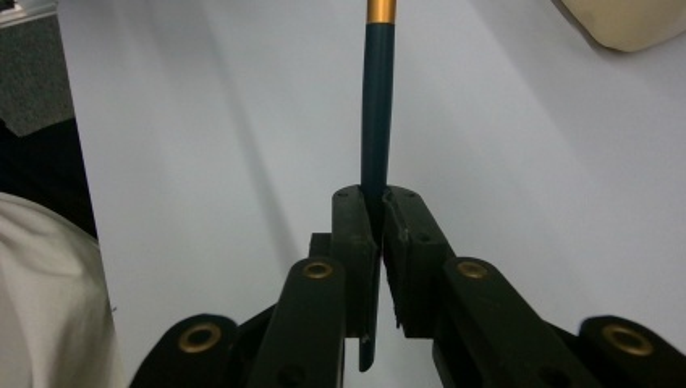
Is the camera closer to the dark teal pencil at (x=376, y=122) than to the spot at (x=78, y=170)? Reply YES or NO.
YES

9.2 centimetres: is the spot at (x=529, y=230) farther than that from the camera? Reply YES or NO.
YES

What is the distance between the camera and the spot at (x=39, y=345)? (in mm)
Its depth is about 188 millimetres.

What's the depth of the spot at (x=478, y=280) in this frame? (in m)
About 0.066 metres.

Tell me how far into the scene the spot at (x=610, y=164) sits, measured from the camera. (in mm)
187 millimetres from the camera.

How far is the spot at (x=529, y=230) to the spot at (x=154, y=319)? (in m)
Looks like 0.187 metres.

